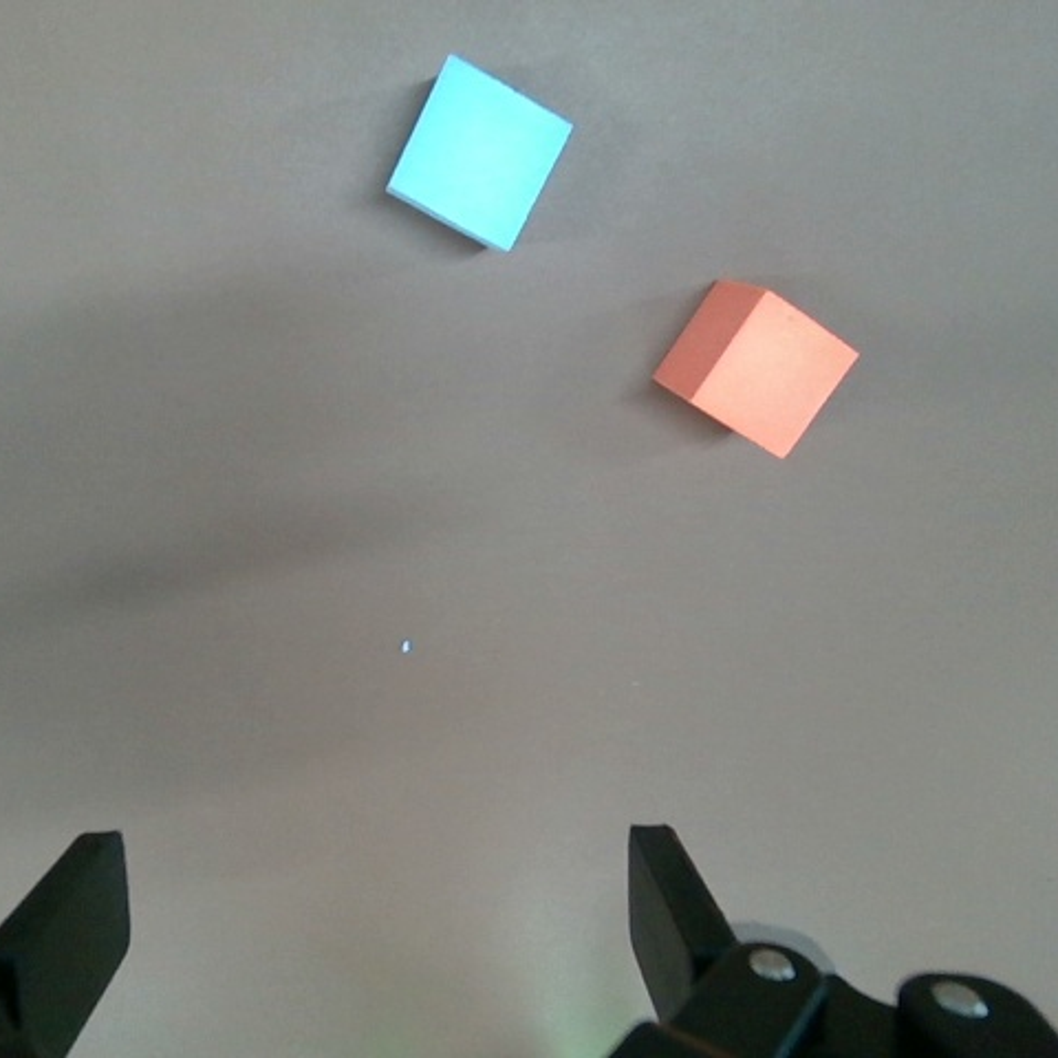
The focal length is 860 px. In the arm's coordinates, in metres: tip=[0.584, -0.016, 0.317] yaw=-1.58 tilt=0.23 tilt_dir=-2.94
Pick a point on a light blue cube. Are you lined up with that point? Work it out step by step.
Light blue cube: at (481, 153)
Spot straight below the gripper: (378, 446)
Gap right in the picture: about 0.049 m
Gap up in the picture: about 0.142 m
Picture right, in the arm's axes = (cos(yaw), sin(yaw)) = (cos(-1.58), sin(-1.58)) = (-0.009, -1.000)
Picture up, in the arm's axes = (-sin(yaw), cos(yaw)) = (1.000, -0.009)
Move = gap right * picture right + gap up * picture up = 0.049 * (-0.009, -1.000) + 0.142 * (1.000, -0.009) = (0.142, -0.050) m
Goal = tip + move = (0.584, -0.016) + (0.142, -0.050) = (0.726, -0.066) m
Length of the move = sqrt(0.142^2 + (-0.050)^2) = 0.151 m
Lined up (within 0.02 m)? 0.151 >= 0.02, so no
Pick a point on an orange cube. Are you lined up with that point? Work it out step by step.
Orange cube: at (750, 362)
Spot straight below the gripper: (378, 446)
Gap right in the picture: about 0.179 m
Gap up in the picture: about 0.050 m
Picture right, in the arm's axes = (cos(yaw), sin(yaw)) = (cos(-1.58), sin(-1.58)) = (-0.009, -1.000)
Picture up, in the arm's axes = (-sin(yaw), cos(yaw)) = (1.000, -0.009)
Move = gap right * picture right + gap up * picture up = 0.179 * (-0.009, -1.000) + 0.050 * (1.000, -0.009) = (0.048, -0.179) m
Goal = tip + move = (0.584, -0.016) + (0.048, -0.179) = (0.632, -0.195) m
Length of the move = sqrt(0.048^2 + (-0.179)^2) = 0.185 m
Lined up (within 0.02 m)? 0.185 >= 0.02, so no
